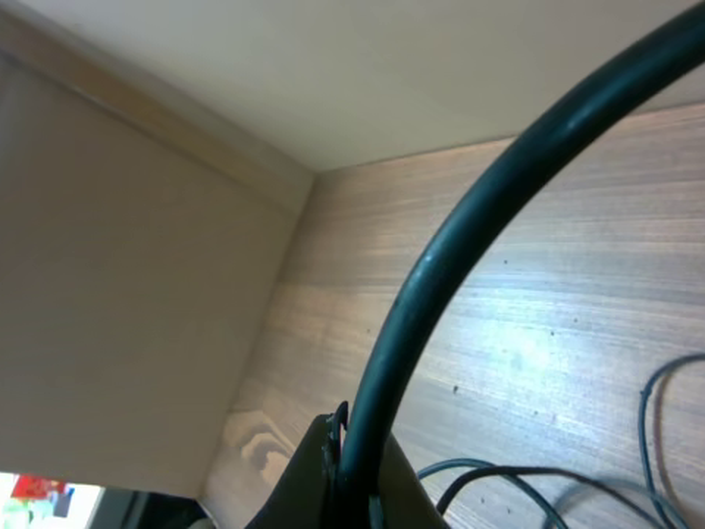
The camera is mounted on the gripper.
[request] How much distance separates the camera from the point at (62, 285)? In cm, please. Digits only.
[reply] 90.0
[request] distance from camera to the point at (85, 204)? In cm, please. Digits only.
[reply] 91.3
[request] Which one is farther, camera-wise: the point at (616, 137) or the point at (344, 212)?
[reply] point at (344, 212)
[request] What distance separates the point at (193, 157) from the camera? In cm, please. Digits only.
[reply] 100.9
[request] Guess how far the point at (632, 262) is from the lens. In cm, please. Digits only.
[reply] 51.4
